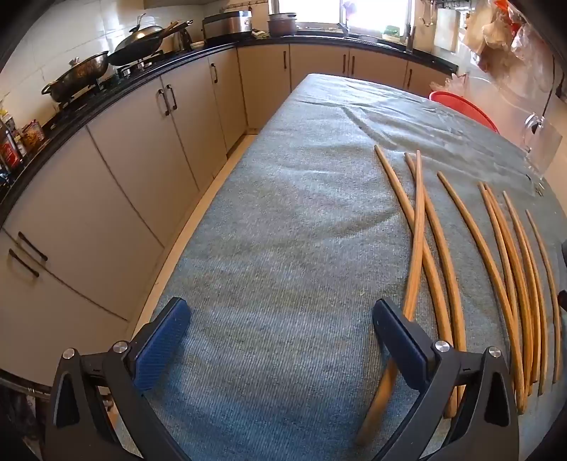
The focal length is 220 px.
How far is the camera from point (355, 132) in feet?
0.72

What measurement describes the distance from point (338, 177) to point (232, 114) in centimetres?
140.0

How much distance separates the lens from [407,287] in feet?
0.37

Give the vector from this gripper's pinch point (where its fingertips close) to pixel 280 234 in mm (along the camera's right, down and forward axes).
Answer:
(0, -36, 10)

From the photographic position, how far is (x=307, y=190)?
6.41 inches

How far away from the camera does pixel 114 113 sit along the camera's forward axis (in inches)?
18.55

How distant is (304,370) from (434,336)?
80 millimetres

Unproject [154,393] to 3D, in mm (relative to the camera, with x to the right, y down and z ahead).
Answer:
(-71, 87, 82)

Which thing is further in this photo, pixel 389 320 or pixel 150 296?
pixel 150 296

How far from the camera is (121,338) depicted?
2.194 feet

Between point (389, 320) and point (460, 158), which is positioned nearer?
point (389, 320)

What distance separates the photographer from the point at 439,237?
13.1 cm

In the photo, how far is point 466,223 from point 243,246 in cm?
19.0

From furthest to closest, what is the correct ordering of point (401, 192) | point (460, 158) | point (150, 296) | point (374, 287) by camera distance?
point (150, 296) > point (460, 158) > point (401, 192) > point (374, 287)

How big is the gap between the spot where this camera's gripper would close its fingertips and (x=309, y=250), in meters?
0.03

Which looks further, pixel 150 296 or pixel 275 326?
pixel 150 296

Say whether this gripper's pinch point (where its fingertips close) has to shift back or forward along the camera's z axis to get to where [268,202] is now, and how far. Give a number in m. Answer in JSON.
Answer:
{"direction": "forward", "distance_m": 0.025}

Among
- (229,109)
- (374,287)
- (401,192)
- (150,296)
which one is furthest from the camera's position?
(229,109)

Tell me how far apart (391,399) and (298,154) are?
202 mm

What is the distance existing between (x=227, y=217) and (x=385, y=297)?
0.378ft

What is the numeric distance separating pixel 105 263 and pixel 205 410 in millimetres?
779

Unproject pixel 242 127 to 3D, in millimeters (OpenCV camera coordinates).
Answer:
(-298, -824, 1484)

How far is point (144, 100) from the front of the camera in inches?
22.74

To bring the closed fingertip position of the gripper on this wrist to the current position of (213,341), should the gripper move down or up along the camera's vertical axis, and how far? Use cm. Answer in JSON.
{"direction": "down", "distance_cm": 2.1}

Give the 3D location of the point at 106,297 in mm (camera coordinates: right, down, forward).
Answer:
(-656, 228, 596)

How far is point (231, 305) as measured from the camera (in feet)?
0.37

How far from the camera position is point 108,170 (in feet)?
1.74
